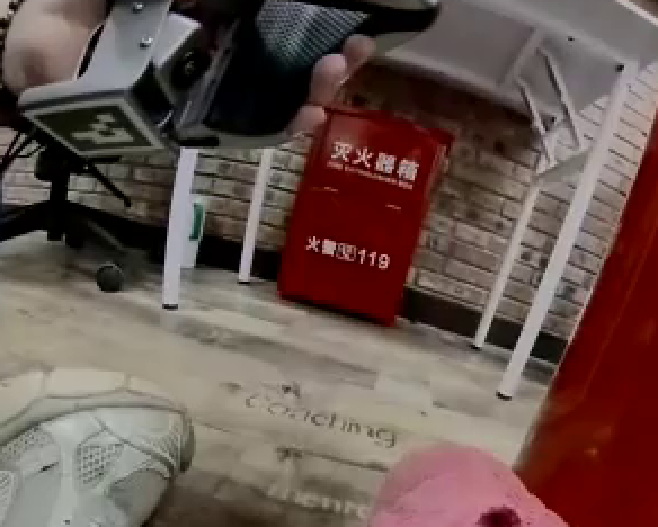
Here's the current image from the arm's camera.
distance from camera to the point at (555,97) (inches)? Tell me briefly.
The point at (555,97) is at a depth of 29.2 in.
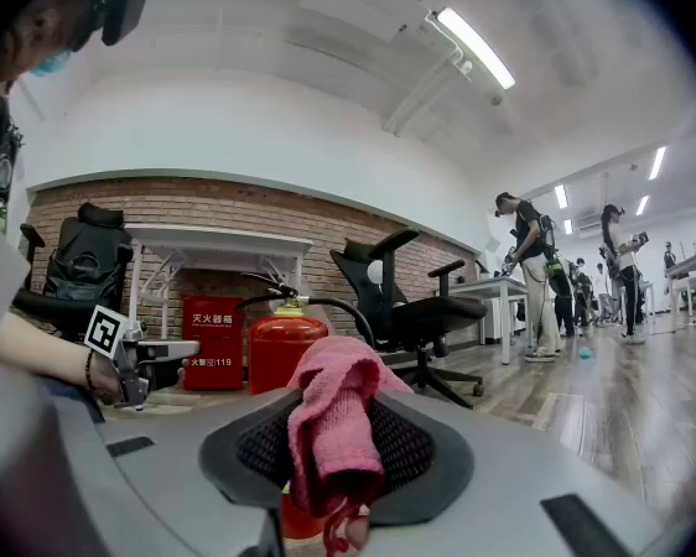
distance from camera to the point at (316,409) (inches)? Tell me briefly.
The point at (316,409) is at a depth of 3.2 in.
